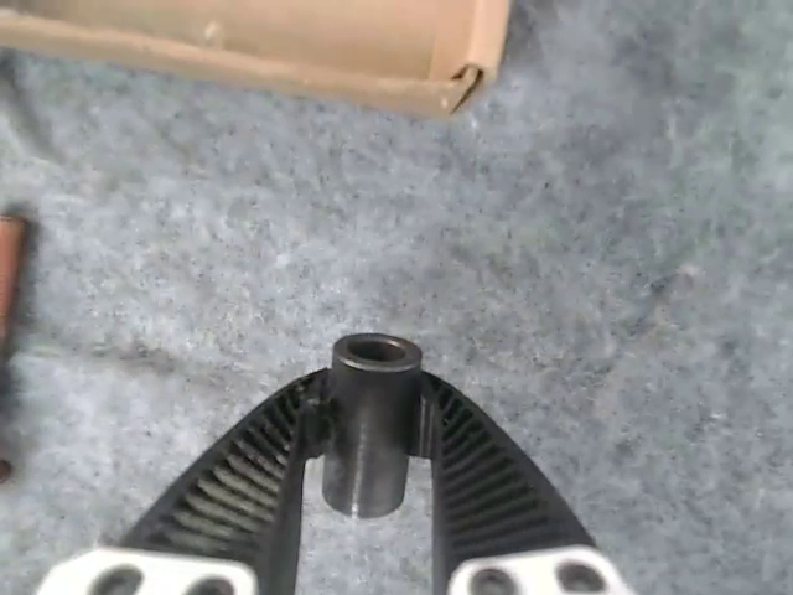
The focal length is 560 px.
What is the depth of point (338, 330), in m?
0.147
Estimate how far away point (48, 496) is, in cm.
15.7
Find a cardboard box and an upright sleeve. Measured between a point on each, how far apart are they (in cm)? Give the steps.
Cardboard box: pixel (310, 76), depth ≈ 10.6 cm
Upright sleeve: pixel (373, 435), depth ≈ 11.4 cm
Offset in the image plane ≈ 7.1 cm
Depth offset = 11.4 − 10.6 = 0.8 cm
Total distance = √(offset in the image plane² + depth offset²) = √(7.1² + 0.8²) = 7.1 cm
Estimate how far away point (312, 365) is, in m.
0.148
